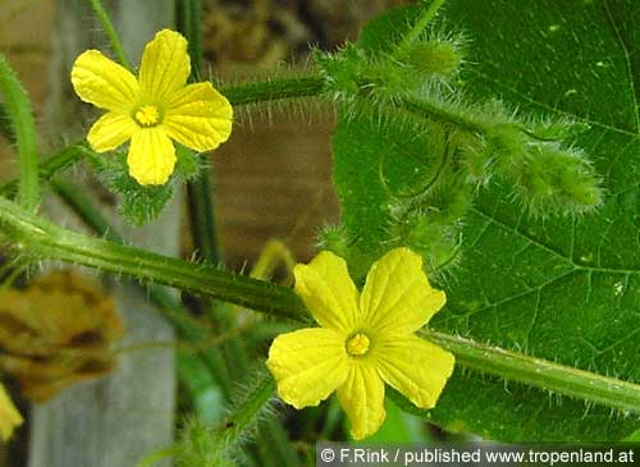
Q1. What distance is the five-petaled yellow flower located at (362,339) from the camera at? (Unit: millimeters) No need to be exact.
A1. 248 mm.

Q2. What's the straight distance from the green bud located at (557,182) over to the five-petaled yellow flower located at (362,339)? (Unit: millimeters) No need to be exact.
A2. 39 mm.

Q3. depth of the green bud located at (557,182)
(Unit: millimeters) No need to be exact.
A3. 239 mm.

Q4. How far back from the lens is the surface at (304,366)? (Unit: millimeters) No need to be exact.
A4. 242 mm.

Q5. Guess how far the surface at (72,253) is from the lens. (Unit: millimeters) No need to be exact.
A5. 249 mm.

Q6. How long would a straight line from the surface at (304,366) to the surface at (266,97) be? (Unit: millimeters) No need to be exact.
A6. 50 mm.

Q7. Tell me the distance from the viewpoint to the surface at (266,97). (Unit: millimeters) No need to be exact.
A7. 265 mm.

